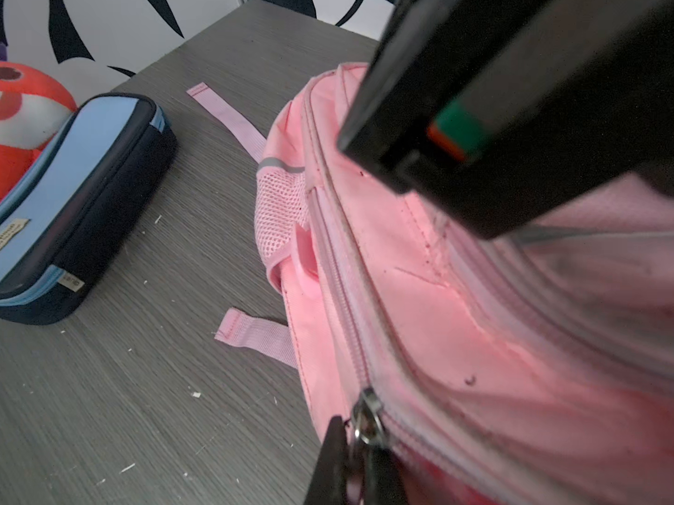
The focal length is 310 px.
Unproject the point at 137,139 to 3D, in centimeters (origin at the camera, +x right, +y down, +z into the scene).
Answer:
(-19.6, -10.5, 32.4)

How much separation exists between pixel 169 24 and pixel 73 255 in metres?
0.430

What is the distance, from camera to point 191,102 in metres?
0.441

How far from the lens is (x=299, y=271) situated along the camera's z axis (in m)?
0.186

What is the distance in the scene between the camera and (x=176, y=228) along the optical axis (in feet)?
1.078

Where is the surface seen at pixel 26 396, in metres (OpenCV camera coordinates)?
(-0.245, 0.107, 0.267)

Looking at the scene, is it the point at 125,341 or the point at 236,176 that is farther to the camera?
the point at 236,176

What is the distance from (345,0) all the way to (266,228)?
43.5 cm

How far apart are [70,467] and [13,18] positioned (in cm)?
49.7

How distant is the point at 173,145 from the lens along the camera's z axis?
373mm

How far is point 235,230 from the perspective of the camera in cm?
31.5

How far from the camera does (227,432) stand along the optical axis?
0.750 ft

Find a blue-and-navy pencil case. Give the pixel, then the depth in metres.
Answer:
[58,202], 0.289 metres

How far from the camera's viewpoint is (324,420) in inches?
6.82

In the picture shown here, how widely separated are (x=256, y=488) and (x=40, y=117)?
1.290 feet

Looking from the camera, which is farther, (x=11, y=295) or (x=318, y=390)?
(x=11, y=295)

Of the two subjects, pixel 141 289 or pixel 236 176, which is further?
pixel 236 176

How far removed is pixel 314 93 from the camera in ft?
0.729
